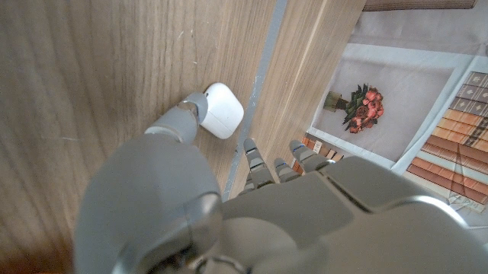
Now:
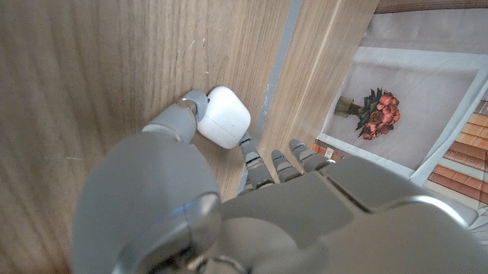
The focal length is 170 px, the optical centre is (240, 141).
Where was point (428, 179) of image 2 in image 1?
[406, 170]
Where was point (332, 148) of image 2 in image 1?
[321, 141]
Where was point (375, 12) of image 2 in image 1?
[363, 10]
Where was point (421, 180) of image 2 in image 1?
[400, 171]
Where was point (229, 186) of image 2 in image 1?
[219, 174]
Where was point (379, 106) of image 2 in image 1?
[365, 101]
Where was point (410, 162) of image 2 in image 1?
[392, 154]
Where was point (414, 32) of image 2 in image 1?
[398, 30]
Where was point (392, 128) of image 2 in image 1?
[376, 122]
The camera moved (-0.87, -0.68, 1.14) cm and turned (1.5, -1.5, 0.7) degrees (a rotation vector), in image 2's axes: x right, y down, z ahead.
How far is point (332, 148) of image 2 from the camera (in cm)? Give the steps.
Same point in image 1: (321, 141)
Lens distortion: small
Without the rotation = (321, 141) rotated by (-1.5, 1.5, -0.7) degrees = (327, 144)
Disparity in x = 327 - 332 = -5 px, too small to triangulate
Depth by eye ≈ 42.2 cm
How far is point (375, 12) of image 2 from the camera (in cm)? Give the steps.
Same point in image 1: (363, 10)
Lens distortion: small, but non-square pixels can throw off triangulation
Depth by eye ≈ 32.9 cm
